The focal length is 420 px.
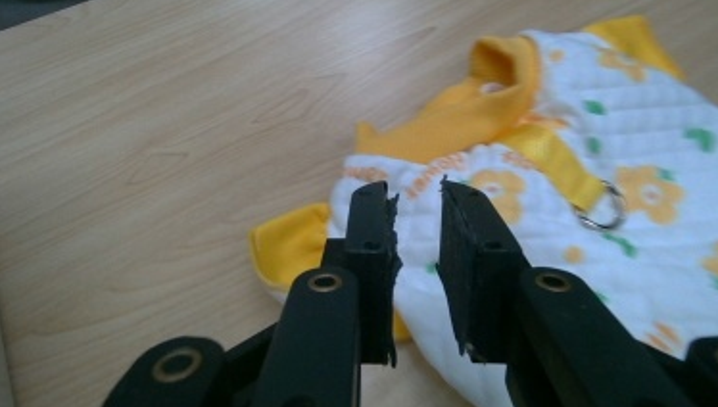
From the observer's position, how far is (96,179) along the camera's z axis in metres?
0.21

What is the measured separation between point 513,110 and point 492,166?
3.5cm

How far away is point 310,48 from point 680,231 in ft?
0.71

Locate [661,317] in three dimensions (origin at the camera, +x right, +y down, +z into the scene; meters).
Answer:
(0.107, 0.041, 0.144)

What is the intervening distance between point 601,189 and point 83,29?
0.33 m

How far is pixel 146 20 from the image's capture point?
28.8 cm

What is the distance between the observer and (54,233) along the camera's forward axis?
0.641ft

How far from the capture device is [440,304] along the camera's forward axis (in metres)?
0.14

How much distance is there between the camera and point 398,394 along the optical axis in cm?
14.8

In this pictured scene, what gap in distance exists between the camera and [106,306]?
0.17m

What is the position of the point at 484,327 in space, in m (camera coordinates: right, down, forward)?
(0.024, 0.023, 0.078)

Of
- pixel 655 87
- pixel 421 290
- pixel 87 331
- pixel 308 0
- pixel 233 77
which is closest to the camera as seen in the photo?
pixel 421 290

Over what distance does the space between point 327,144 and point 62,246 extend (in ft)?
0.42

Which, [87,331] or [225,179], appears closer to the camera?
[87,331]

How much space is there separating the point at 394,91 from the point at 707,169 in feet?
0.51

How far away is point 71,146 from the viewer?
0.738 feet

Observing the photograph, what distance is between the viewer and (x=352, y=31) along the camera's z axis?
267 millimetres

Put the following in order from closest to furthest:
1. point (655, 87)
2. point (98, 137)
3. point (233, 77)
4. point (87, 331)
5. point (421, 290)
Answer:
point (421, 290)
point (87, 331)
point (655, 87)
point (98, 137)
point (233, 77)

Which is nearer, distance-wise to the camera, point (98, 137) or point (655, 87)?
point (655, 87)

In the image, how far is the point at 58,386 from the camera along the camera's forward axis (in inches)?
6.20

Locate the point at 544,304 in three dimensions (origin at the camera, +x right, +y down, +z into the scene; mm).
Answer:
(29, 16, 64)

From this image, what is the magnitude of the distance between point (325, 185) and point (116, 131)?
0.12 m

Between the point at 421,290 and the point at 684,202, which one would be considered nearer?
the point at 421,290
